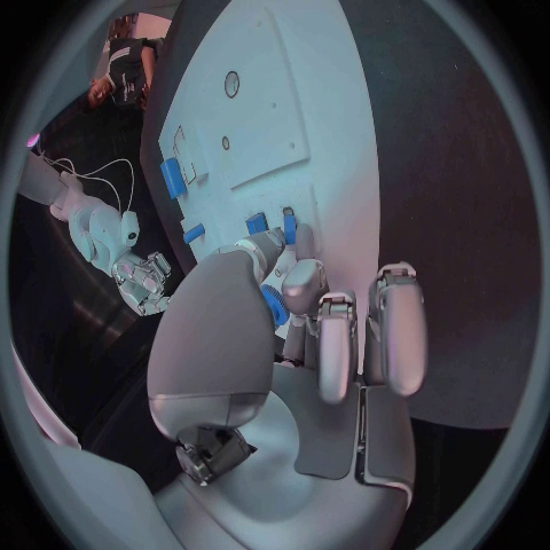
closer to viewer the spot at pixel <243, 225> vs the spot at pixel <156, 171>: spot at pixel <243, 225>
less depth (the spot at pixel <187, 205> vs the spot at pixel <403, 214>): spot at pixel <403, 214>
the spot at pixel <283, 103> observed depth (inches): 4
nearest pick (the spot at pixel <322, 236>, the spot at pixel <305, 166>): spot at pixel <305, 166>
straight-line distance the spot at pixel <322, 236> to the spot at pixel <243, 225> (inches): 4
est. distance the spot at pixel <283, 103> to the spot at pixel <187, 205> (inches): 11
